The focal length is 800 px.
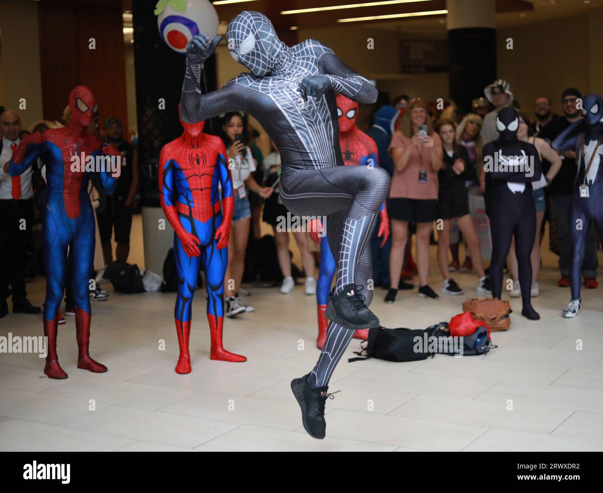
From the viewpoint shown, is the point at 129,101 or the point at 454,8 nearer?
the point at 454,8

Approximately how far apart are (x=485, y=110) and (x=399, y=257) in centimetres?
280

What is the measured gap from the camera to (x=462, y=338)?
5445 mm

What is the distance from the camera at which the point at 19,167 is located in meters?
4.99

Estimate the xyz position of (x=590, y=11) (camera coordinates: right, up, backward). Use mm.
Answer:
(6655, 5415, -18359)

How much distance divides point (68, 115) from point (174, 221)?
2.12 meters

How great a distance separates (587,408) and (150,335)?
137 inches

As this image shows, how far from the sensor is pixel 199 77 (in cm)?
338

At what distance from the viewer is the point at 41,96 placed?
1412cm

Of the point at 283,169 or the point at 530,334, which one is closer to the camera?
the point at 283,169

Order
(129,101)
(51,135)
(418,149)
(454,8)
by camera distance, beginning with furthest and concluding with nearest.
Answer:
(129,101)
(454,8)
(418,149)
(51,135)

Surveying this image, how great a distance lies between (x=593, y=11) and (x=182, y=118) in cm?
1713

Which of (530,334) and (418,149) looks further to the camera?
(418,149)

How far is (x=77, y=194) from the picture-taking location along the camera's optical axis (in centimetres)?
507

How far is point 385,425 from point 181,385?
1470 millimetres

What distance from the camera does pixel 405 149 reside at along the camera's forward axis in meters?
7.11

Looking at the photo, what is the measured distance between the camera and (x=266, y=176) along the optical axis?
26.7 feet

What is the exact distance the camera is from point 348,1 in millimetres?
13805

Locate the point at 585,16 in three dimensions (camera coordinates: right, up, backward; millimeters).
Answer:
(6654, 5383, -18656)

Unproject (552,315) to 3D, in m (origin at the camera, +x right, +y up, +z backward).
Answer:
(2.08, -0.57, -6.59)

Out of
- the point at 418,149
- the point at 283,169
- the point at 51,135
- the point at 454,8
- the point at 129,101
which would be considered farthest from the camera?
the point at 129,101

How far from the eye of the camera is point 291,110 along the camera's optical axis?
3.38 meters

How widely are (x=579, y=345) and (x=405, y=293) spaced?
2.40m
